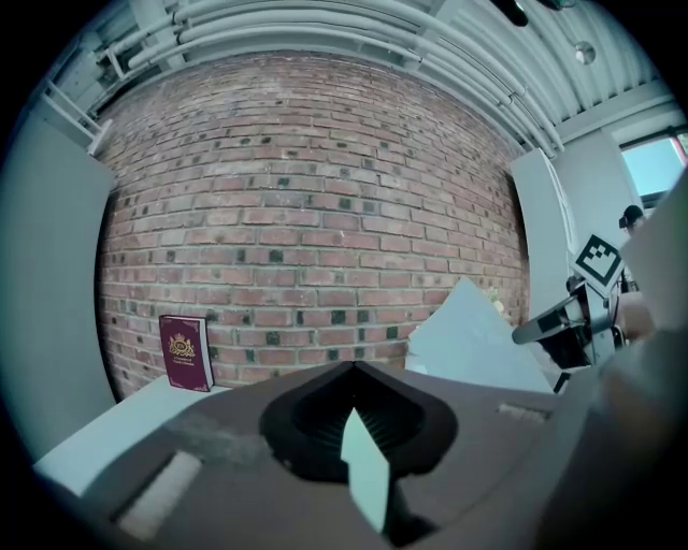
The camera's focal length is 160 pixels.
lens-to-surface at (x=212, y=277) distance: 38.6 cm.
the surface at (x=297, y=273) or the surface at (x=409, y=236) farther away: The surface at (x=409, y=236).
the surface at (x=249, y=338) depth (from camera): 40.5 cm.
distance camera to the surface at (x=366, y=157): 49.7 cm.
depth at the surface at (x=339, y=235): 47.1 cm.
camera depth of the surface at (x=300, y=330): 43.9 cm.
